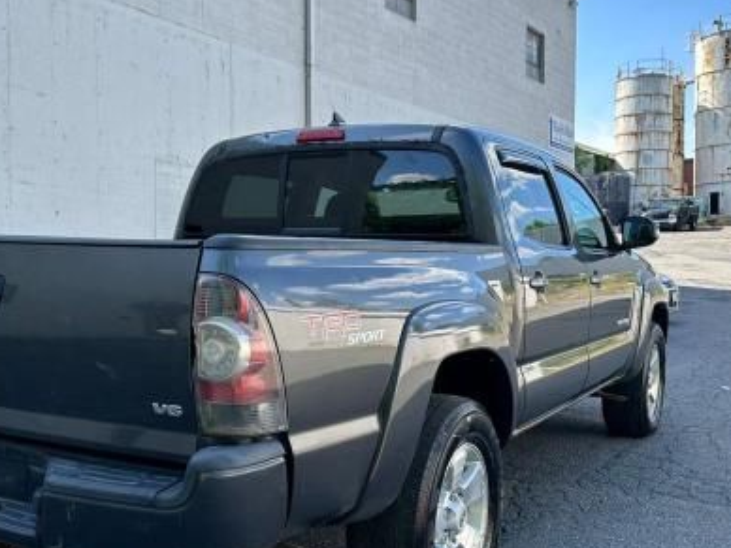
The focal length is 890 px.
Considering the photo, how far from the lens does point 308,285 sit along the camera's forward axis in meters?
2.60

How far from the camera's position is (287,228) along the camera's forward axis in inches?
173

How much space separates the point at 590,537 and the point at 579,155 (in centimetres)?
5848

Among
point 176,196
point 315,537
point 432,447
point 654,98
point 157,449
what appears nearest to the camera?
point 157,449

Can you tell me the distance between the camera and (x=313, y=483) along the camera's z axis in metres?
2.58

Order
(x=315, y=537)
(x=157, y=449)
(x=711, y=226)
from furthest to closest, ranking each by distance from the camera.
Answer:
(x=711, y=226) > (x=315, y=537) > (x=157, y=449)

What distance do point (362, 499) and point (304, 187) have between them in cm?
197

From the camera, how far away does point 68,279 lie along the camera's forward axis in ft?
8.35

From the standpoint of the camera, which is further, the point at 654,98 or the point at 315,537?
the point at 654,98

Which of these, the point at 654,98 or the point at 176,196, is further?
the point at 654,98

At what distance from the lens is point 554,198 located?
4.95 meters

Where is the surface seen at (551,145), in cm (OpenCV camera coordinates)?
(496, -343, 2431)

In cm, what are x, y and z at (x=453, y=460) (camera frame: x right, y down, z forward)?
(33, 70, 334)

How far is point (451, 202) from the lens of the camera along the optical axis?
4113 mm

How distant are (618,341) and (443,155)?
218 centimetres

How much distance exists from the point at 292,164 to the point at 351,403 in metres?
1.95

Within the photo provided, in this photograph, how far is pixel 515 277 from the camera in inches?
157

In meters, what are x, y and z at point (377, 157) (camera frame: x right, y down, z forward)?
(0.06, -0.56, 4.25)

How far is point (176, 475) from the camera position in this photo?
2.46 m

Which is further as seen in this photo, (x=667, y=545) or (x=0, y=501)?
(x=667, y=545)

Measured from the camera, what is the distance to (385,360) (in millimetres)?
2900

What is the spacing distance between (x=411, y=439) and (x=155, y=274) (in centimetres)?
111

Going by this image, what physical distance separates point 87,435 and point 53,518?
25 cm
